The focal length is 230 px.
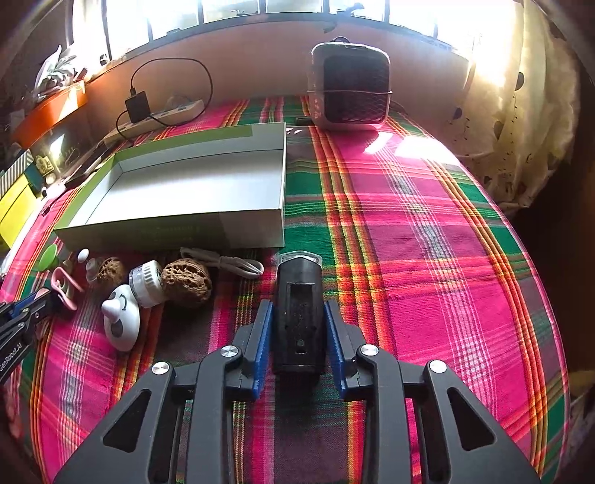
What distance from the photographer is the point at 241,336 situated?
0.089 m

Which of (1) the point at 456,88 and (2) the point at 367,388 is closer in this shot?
(2) the point at 367,388

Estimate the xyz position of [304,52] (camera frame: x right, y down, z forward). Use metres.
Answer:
(0.019, -0.431, 0.363)

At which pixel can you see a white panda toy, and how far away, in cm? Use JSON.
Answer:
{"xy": [121, 317], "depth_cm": 10.1}

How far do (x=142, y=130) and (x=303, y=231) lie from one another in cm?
45.4

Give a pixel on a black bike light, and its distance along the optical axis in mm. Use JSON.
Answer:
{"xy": [298, 317], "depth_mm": 107}

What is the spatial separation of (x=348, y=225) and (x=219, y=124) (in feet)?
0.997

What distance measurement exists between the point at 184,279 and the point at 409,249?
152 mm

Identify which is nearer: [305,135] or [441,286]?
[441,286]

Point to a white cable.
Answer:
[227,263]

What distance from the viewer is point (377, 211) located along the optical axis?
0.180m

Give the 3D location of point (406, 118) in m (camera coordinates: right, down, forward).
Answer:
(0.226, -0.269, 0.373)

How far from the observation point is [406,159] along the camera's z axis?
0.805 feet

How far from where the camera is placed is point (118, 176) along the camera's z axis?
236mm

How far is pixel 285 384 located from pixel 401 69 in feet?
2.050

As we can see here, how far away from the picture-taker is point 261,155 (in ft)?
0.778

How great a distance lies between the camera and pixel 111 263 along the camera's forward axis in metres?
0.123

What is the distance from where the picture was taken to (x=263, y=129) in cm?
22.4

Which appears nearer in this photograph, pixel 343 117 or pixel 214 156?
pixel 214 156

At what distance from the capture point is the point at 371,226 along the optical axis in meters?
0.170

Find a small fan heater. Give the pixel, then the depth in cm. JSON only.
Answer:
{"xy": [351, 88], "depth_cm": 23.3}

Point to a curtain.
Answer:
(521, 112)
